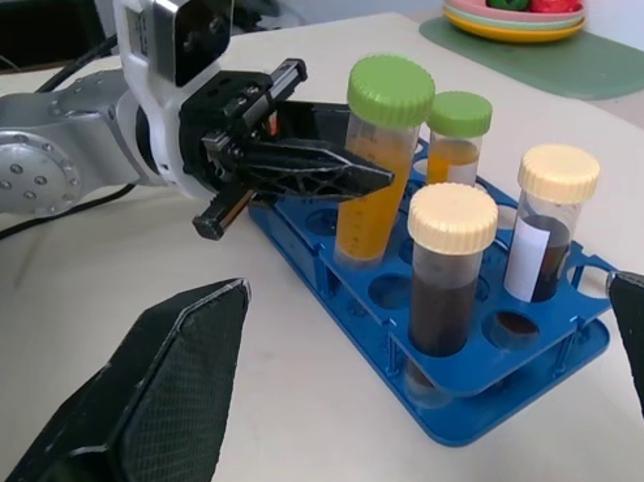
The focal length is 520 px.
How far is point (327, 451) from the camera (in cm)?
24.5
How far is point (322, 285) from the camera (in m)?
0.31
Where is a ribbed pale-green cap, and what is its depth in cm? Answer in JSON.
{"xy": [390, 89], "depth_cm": 21.5}
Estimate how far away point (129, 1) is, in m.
0.20
